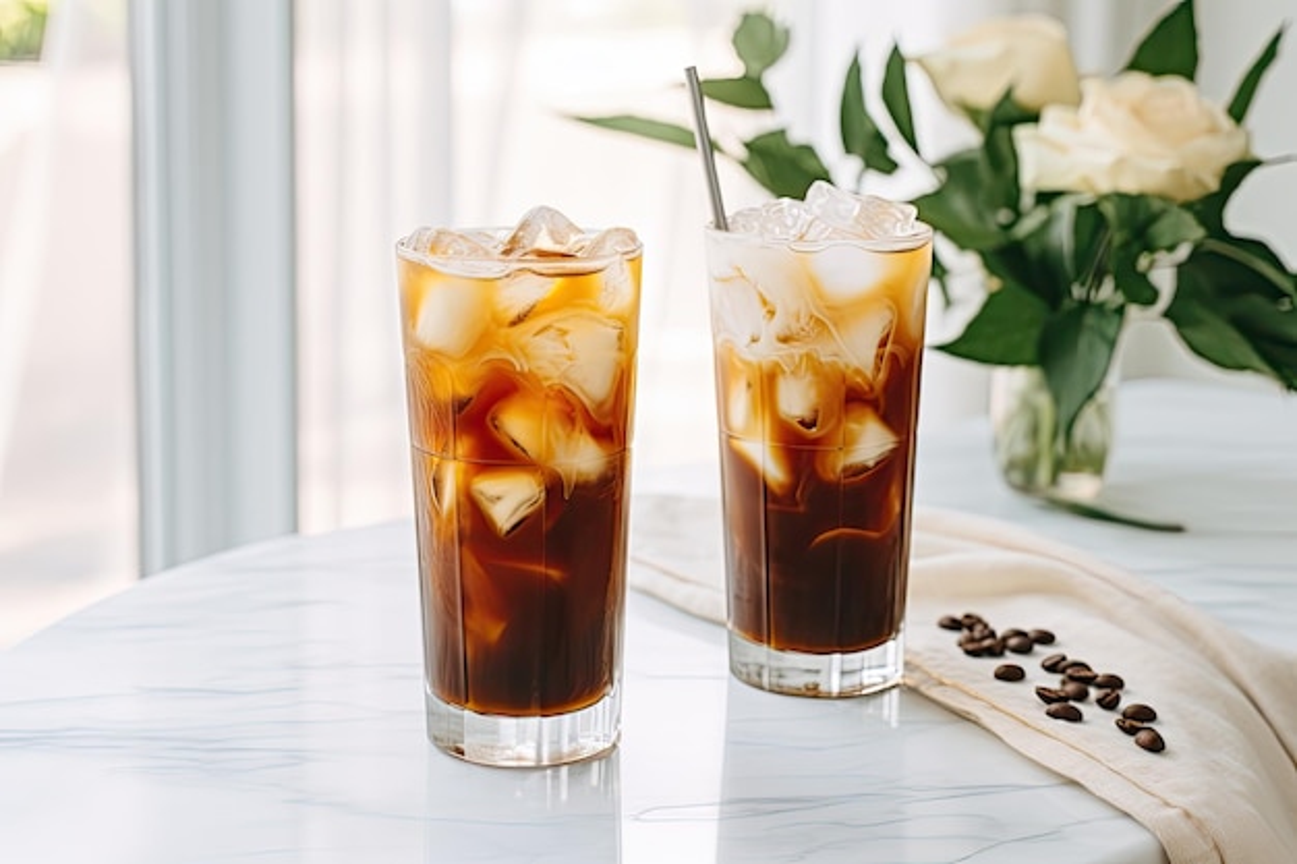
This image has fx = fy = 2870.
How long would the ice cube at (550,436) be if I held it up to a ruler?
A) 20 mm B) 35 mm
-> B)
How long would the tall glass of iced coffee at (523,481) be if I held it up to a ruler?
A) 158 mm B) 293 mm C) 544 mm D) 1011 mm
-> A)
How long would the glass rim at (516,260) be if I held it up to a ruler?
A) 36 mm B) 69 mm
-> B)
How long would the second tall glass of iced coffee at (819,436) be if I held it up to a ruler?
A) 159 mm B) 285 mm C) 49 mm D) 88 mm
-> A)
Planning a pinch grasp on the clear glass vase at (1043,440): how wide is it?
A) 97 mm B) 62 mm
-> B)
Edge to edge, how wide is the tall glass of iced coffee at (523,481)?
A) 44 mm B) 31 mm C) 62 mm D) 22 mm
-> C)
